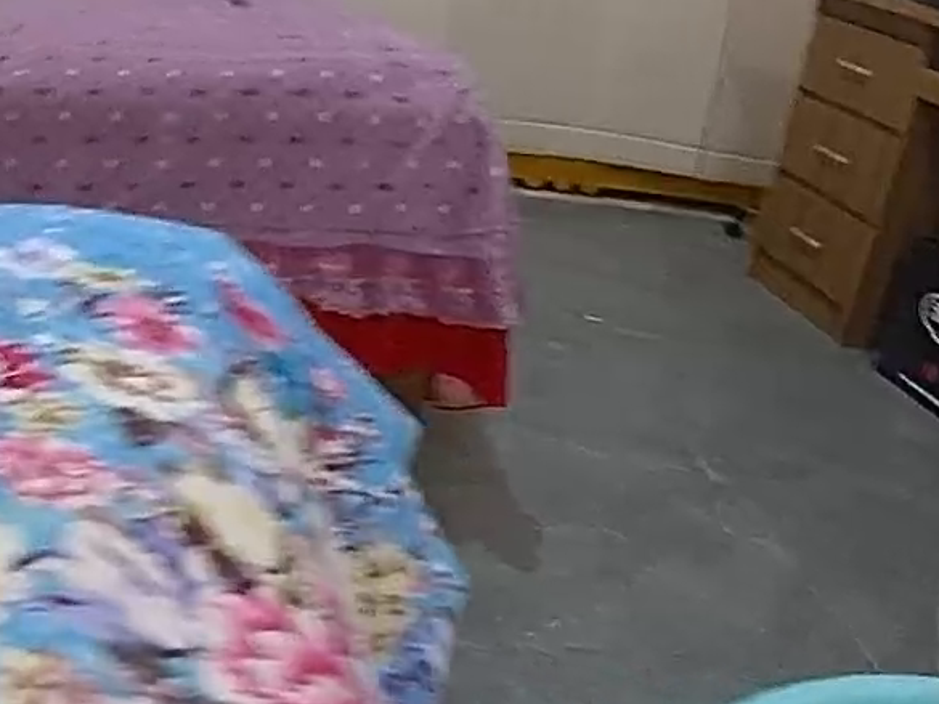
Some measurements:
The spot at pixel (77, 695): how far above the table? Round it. roughly 0 centimetres
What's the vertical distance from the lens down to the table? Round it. roughly 16 centimetres
